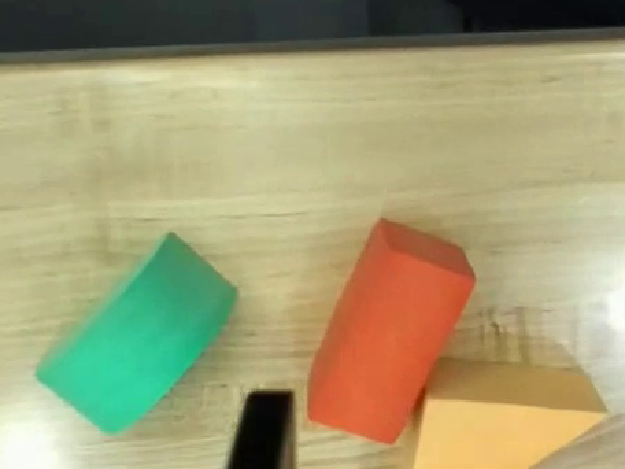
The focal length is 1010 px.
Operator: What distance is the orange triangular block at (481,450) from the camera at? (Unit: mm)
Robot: approx. 381 millimeters
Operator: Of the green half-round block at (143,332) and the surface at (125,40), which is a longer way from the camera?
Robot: the surface at (125,40)
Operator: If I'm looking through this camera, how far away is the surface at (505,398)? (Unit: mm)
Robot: approx. 379 millimeters
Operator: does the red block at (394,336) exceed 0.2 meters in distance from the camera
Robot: yes
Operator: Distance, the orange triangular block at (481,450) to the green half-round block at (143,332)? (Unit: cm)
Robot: approx. 13.6 centimeters
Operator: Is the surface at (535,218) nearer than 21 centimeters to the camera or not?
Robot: no
